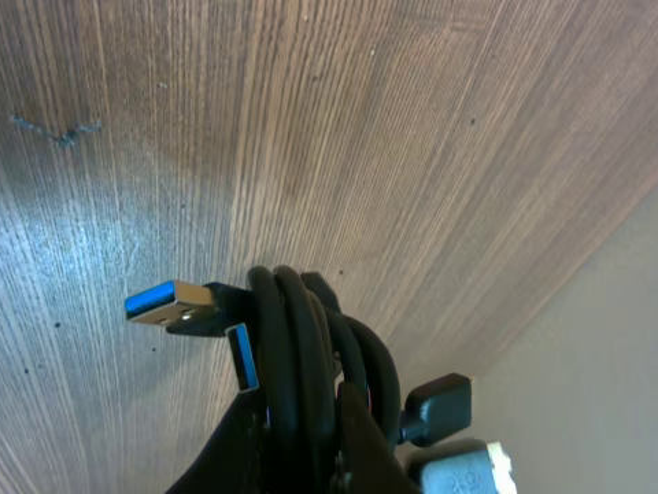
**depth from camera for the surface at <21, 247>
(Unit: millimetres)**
156 mm

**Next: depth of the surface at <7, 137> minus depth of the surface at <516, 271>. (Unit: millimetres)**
-267 mm

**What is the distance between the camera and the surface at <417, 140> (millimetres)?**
217 mm

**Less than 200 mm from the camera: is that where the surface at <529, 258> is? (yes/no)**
No

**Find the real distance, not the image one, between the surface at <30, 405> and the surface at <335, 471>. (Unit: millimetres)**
224 mm

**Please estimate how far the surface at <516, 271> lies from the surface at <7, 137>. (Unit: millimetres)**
376 mm

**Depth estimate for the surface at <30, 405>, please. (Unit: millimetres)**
221 mm

